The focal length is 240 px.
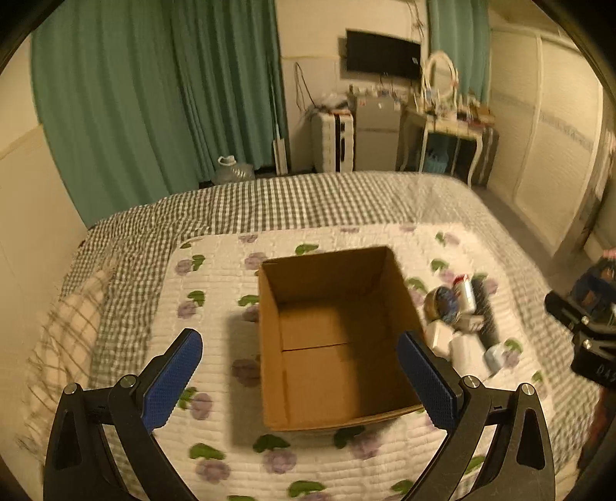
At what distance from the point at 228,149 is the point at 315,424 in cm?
266.6

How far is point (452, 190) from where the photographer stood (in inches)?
26.77

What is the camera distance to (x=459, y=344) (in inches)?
12.13

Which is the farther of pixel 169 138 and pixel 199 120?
pixel 199 120

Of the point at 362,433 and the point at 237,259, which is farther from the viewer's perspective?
the point at 237,259

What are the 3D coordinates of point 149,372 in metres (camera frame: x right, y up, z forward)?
(-0.058, -0.043, 0.067)

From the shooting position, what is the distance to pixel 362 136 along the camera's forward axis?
2038 millimetres

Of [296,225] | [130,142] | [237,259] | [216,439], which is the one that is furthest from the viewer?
[130,142]

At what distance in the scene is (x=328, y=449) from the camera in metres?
0.23

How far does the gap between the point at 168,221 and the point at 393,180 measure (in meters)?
0.70

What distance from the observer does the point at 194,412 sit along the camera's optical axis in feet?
0.86

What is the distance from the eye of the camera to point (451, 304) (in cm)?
35.8

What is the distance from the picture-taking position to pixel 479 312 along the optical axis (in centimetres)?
35.2

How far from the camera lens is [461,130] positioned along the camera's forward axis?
188.2 cm

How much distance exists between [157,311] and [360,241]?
1.463ft

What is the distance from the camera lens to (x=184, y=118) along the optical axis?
1855 mm

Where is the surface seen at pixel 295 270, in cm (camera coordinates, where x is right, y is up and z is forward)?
(-1.2, -1.8, 33.2)

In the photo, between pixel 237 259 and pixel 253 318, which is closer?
pixel 253 318

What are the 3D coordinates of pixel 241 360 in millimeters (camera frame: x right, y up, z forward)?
(-94, -156, 324)

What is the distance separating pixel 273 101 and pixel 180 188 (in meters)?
1.26

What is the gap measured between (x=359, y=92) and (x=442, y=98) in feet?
3.94

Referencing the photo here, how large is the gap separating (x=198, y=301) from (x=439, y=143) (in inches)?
118.78

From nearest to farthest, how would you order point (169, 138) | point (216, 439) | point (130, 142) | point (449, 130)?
point (216, 439) → point (130, 142) → point (169, 138) → point (449, 130)
